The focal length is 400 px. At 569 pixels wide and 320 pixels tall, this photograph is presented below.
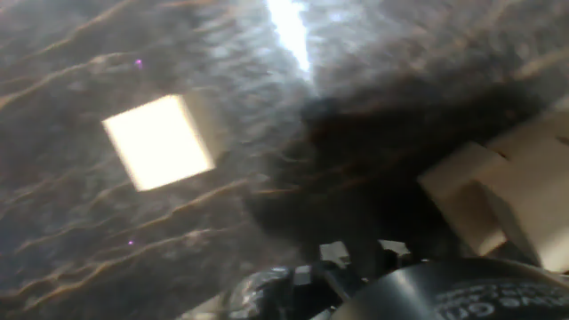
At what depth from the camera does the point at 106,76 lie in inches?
11.60

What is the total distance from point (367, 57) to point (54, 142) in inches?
9.55

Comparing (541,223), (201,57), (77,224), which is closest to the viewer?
(541,223)

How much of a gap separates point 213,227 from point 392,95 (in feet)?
0.56

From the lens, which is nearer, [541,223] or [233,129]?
[541,223]

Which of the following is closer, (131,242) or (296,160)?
(296,160)

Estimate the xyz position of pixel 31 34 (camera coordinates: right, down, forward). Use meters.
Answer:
(-0.186, -0.092, 0.290)

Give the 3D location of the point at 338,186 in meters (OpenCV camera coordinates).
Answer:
(0.037, 0.018, 0.310)

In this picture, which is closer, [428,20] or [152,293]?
[428,20]

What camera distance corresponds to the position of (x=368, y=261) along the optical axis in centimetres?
32.5

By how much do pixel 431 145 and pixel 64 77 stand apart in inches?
10.82

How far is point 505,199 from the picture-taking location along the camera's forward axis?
217 mm

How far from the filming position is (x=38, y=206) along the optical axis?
32.1cm

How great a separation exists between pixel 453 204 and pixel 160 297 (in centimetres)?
24.4

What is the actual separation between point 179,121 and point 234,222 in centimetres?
10.4

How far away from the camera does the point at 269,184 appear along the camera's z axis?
0.31 metres

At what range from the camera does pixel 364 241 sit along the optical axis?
12.64 inches

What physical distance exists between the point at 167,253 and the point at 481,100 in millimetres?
268

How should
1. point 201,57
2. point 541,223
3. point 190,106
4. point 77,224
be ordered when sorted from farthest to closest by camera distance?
point 77,224 > point 201,57 > point 190,106 > point 541,223

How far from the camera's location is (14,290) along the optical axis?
0.34 meters

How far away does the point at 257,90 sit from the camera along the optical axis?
0.962ft

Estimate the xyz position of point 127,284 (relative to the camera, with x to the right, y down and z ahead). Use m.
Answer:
(-0.136, 0.101, 0.337)

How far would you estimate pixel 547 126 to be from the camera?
0.871 ft
